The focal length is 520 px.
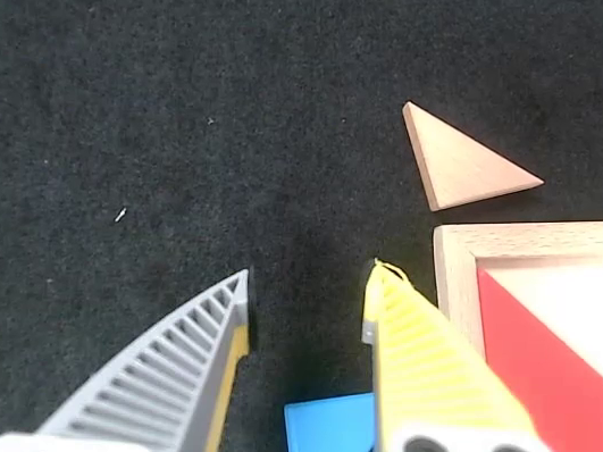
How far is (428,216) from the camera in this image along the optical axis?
0.162 metres

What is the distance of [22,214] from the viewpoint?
151 millimetres

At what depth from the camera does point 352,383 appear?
152 mm

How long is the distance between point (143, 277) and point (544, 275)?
0.396 ft

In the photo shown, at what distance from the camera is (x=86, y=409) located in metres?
0.083

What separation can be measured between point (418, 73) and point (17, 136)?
5.05 inches

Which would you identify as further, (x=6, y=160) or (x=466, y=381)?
(x=6, y=160)

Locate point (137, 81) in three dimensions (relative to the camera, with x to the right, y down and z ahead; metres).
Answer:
(-0.052, -0.046, 0.161)

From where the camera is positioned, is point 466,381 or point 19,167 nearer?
point 466,381

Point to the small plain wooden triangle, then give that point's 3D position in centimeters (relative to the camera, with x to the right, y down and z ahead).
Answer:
[458, 161], at (4.7, -1.9, 15.8)

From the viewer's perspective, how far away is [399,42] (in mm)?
172

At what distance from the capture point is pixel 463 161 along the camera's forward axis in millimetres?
158

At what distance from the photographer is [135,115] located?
0.522 ft

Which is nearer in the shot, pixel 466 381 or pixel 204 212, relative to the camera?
pixel 466 381

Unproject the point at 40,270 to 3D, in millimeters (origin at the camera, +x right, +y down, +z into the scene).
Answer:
(-76, 13, 148)

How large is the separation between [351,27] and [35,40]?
102 millimetres

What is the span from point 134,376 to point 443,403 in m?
0.054

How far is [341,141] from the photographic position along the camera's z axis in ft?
0.538
